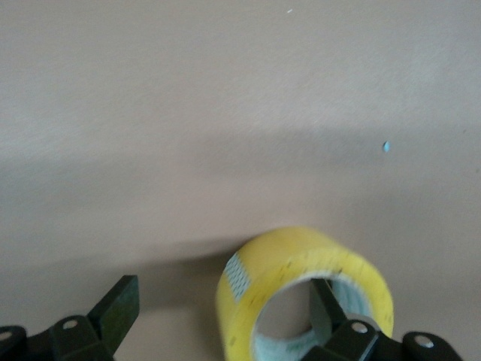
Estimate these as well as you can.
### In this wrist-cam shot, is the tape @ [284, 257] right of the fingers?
Yes.

